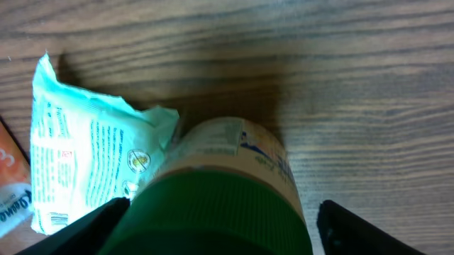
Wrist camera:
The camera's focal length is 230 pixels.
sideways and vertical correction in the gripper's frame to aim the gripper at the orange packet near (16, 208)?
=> 13.2 cm left, 3.6 cm down
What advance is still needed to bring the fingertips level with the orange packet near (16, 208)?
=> around 3.7 cm
